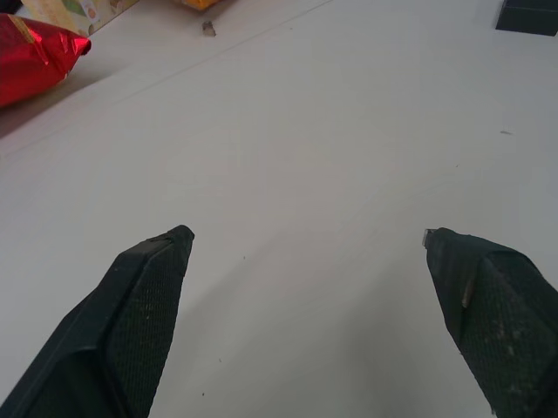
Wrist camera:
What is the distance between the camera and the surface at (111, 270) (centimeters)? 7.1 cm
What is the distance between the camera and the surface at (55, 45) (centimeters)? 26.8 cm
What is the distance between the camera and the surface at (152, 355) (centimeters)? 7.2 cm
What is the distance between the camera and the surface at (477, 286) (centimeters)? 7.3 cm
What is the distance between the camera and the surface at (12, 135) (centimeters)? 28.0 cm
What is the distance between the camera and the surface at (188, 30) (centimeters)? 35.5 cm
